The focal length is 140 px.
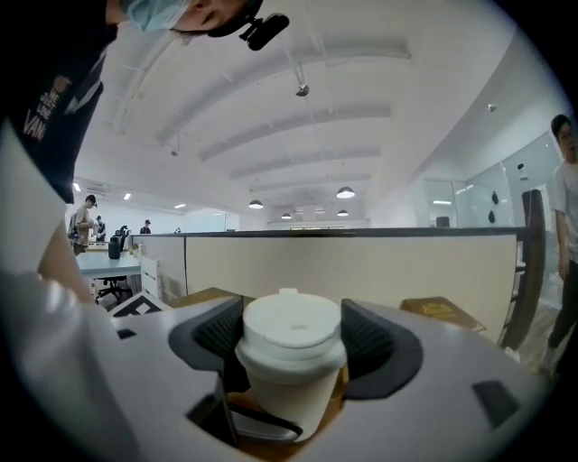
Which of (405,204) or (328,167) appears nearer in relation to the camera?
(405,204)

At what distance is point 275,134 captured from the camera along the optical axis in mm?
3036

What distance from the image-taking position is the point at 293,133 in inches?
118.75

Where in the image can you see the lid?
[291,327]

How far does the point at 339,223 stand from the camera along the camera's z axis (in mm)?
6390

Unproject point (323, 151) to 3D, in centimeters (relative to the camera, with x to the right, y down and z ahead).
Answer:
(95.3, -239.2, 360.3)

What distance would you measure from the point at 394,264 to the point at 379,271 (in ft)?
0.171

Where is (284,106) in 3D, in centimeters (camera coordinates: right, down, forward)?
(-15.4, -262.3, 224.3)

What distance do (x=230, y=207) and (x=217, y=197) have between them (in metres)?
0.799

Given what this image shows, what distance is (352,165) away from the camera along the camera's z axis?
3959 mm

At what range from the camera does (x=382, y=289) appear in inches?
14.75

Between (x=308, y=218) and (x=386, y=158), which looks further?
(x=308, y=218)

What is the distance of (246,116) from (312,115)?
1.469 meters

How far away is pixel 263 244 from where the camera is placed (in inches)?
21.01

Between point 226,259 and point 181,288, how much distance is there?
547 millimetres

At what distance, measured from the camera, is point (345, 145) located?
3.291 meters

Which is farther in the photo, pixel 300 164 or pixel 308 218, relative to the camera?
pixel 308 218

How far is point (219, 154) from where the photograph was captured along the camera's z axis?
361.2 centimetres
